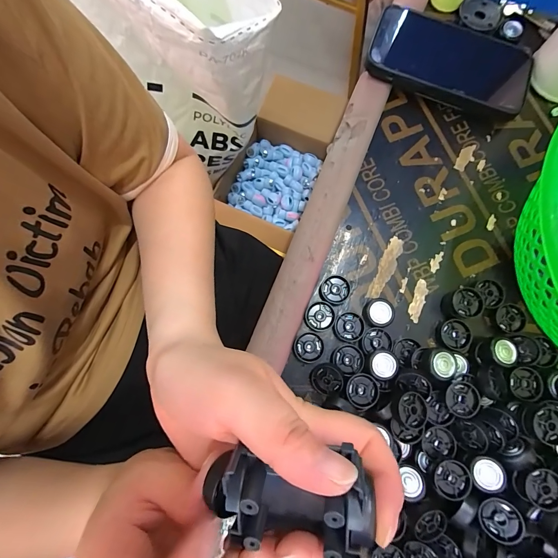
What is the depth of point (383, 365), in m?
0.237
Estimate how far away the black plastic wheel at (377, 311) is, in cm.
25.8
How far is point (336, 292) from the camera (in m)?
0.260
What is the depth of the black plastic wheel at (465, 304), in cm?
25.4
